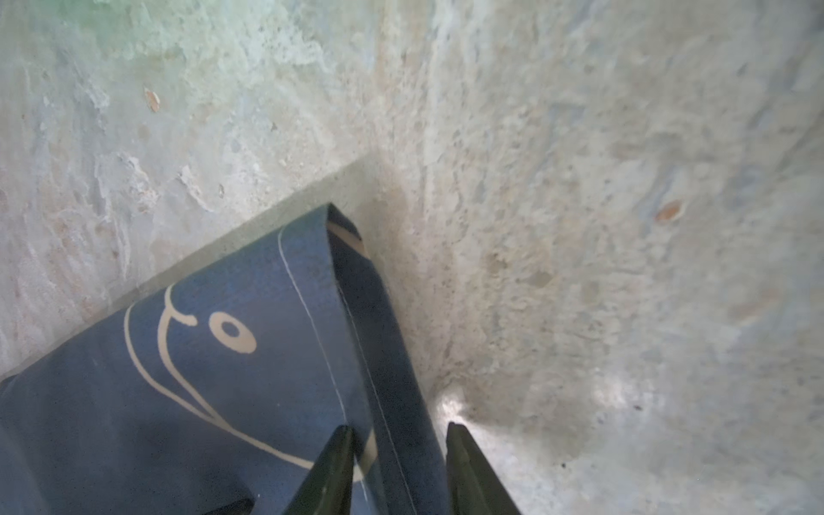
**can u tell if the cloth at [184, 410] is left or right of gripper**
Left

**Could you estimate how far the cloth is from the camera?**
14.0 centimeters

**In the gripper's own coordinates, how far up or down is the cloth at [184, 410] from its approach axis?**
Down 3.3 centimeters

